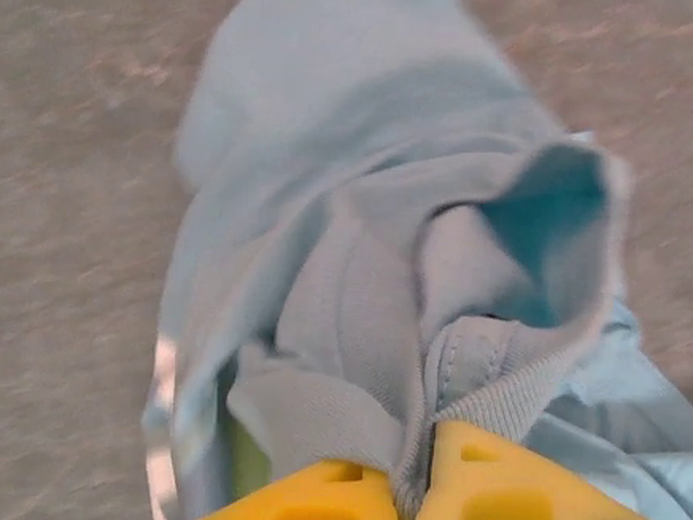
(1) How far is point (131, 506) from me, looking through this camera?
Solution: roughly 308 millimeters
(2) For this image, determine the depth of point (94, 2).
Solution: roughly 326 millimeters
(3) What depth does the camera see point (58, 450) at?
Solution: roughly 307 millimeters
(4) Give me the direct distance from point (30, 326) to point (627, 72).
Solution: roughly 348 millimeters
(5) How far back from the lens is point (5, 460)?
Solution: roughly 305 millimeters
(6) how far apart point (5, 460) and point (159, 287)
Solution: roughly 103 millimeters
